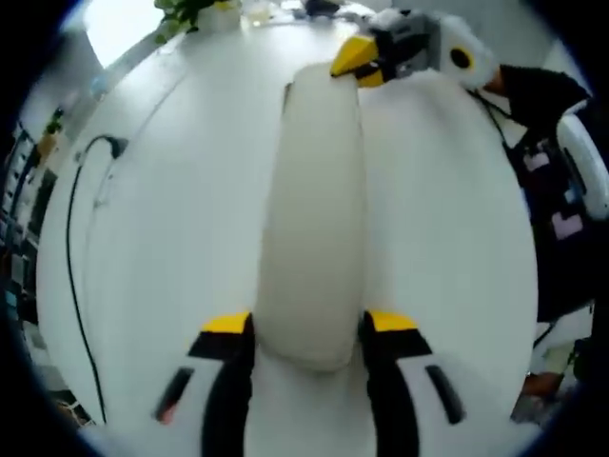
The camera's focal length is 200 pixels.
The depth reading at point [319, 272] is 9.3cm.
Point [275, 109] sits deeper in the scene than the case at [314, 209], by 8.4cm.
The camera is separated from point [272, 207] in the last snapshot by 11.4cm.
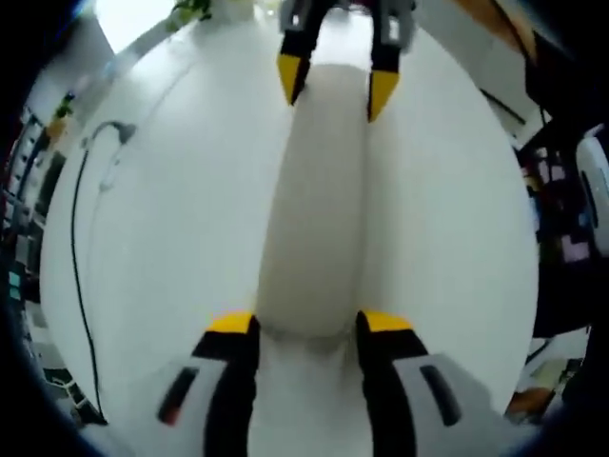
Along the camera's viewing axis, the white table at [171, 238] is 13.9cm out.
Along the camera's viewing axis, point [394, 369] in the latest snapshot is 5.2cm out.
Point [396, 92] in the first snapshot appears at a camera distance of 20.3cm.
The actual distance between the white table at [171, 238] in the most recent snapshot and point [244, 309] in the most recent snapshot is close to 8.7cm.
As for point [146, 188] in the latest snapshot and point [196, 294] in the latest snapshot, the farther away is point [146, 188] in the latest snapshot.
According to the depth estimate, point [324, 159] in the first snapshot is 10.9cm from the camera.
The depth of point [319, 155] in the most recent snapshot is 11.5cm.
